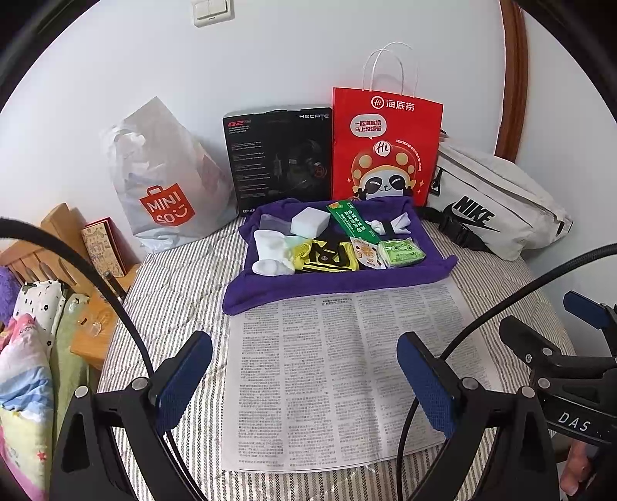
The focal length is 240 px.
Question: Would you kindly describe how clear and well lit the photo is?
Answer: The photo is brightly and fairly evenly lit, with most objects in clear focus.

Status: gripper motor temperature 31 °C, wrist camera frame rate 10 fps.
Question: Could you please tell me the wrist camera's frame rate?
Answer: 10 fps

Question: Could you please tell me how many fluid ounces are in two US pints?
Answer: There are 32 US fluid ounces in two US pints.

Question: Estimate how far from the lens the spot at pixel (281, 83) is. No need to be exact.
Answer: 394mm

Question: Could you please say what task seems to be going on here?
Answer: It seems that small items gathered on a purple cloth are being sorted or packed using a gripper.

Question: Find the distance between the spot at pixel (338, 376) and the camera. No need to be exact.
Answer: 272mm

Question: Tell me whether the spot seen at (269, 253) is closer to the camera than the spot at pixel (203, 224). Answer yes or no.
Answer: yes

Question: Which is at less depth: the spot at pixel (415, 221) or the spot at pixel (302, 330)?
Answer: the spot at pixel (302, 330)

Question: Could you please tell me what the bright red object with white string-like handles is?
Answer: A paper shopping bag

